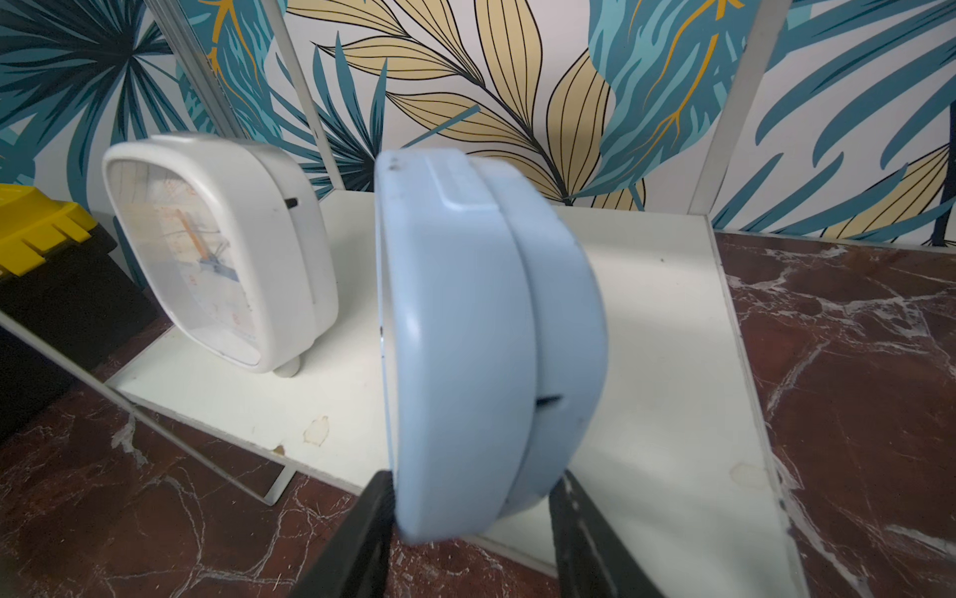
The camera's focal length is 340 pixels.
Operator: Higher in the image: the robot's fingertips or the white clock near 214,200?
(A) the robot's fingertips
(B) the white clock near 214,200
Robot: B
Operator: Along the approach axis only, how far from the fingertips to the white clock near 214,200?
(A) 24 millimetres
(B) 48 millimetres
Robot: B
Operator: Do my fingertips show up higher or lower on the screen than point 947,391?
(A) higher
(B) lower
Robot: B
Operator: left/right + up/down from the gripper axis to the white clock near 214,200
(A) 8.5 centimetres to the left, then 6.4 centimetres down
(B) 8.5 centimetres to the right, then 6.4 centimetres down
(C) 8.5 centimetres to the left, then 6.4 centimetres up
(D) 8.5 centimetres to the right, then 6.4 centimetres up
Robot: C
